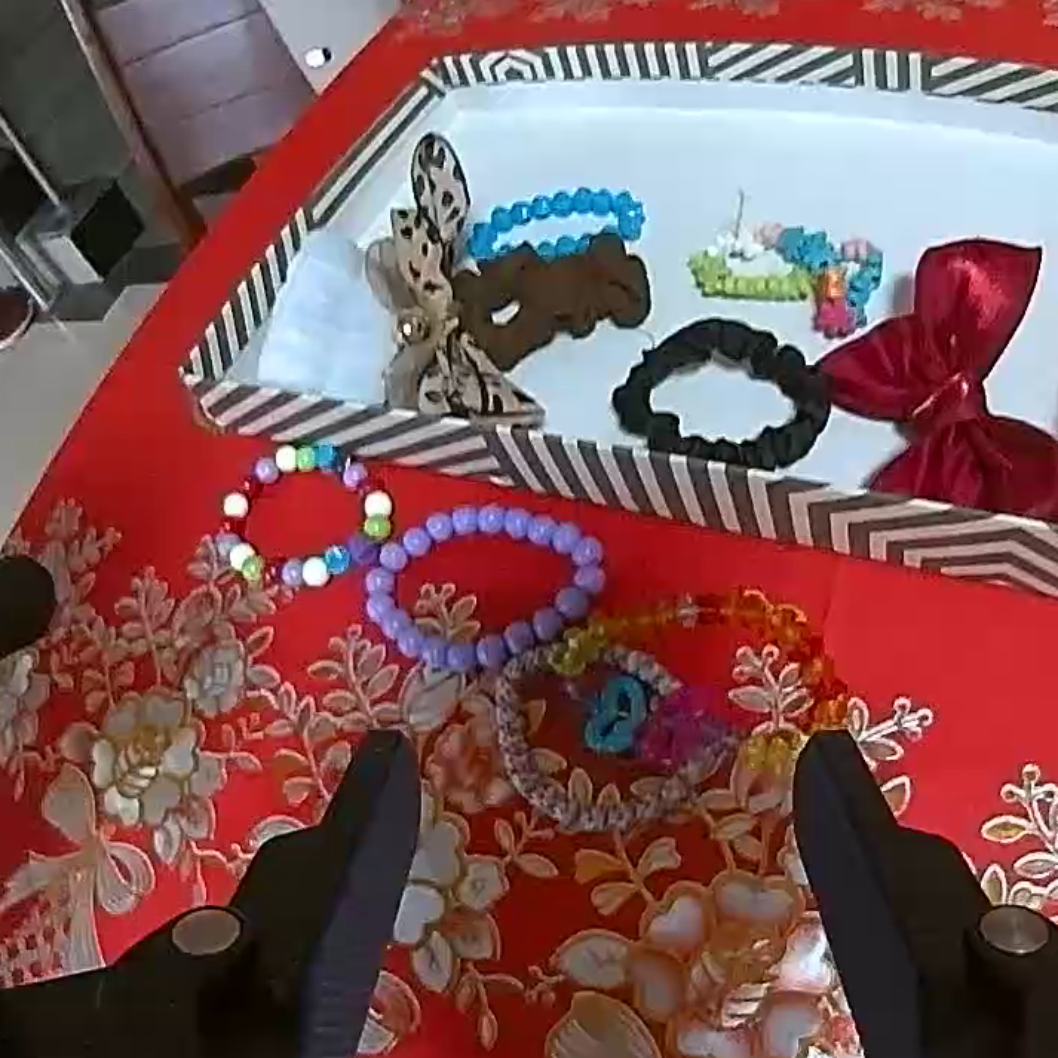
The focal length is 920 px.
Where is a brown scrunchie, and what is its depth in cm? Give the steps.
Pixel: (563, 296)
Edge pixels: (463, 325), (643, 264)
Apparent size = √((643 − 463)² + (325 − 264)²) = 190 px
True size ≈ 7.0 cm
Depth = focal length × true size ÷ apparent size = 920 × 7.0 ÷ 190 = 33.9 cm
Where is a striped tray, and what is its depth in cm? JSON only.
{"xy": [934, 536], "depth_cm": 23.0}
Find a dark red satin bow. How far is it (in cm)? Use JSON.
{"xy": [917, 370], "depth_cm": 26.8}
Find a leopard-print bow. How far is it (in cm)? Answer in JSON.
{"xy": [438, 370], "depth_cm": 31.5}
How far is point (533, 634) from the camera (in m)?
0.265
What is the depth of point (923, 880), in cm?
8.5
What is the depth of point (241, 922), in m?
0.077
